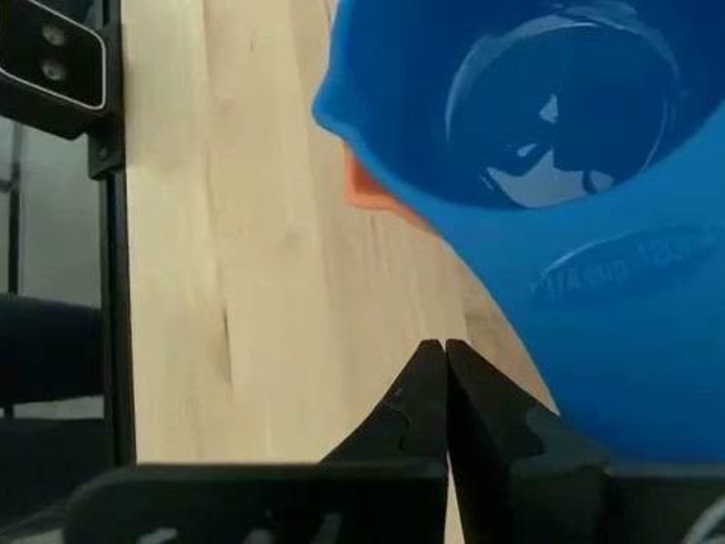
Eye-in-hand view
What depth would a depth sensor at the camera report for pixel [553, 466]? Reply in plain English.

Seen from the camera, pixel [553, 466] lies at a depth of 55 millimeters.

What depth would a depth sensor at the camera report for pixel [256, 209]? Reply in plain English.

Seen from the camera, pixel [256, 209] lies at a depth of 191 millimeters.

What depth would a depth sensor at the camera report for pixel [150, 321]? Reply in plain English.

Seen from the camera, pixel [150, 321] lies at a depth of 213 millimeters.

